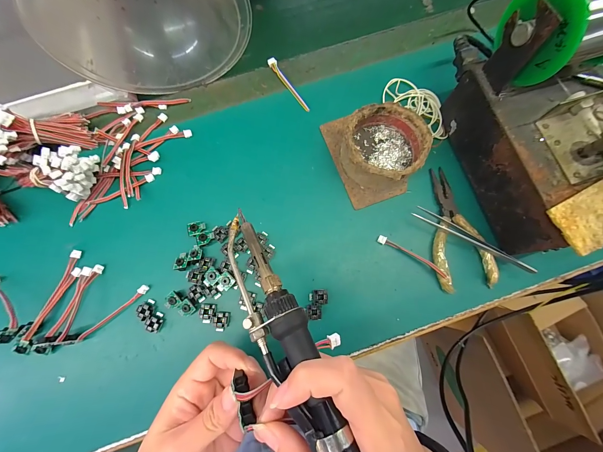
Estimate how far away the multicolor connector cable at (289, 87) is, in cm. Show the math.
Endpoints: (270, 58), (307, 112)
Actual span ≈ 8.0 cm
Span in the image = √((307 − 270)² + (112 − 58)²) = 65 px
Focal length ≈ 260 px
Depth = focal length × actual span ÷ span in the image = 260 × 8.0 ÷ 65 = 32.0 cm
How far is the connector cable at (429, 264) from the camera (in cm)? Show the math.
Endpoints: (377, 237), (447, 275)
Actual span ≈ 8.1 cm
Span in the image = √((447 − 377)² + (275 − 237)²) = 80 px
Depth = focal length × actual span ÷ span in the image = 260 × 8.1 ÷ 80 = 26.3 cm
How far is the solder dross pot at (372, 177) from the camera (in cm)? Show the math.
Endpoints: (336, 169), (429, 129)
Actual span ≈ 10.8 cm
Span in the image = √((429 − 336)² + (169 − 129)²) = 101 px
Depth = focal length × actual span ÷ span in the image = 260 × 10.8 ÷ 101 = 27.8 cm
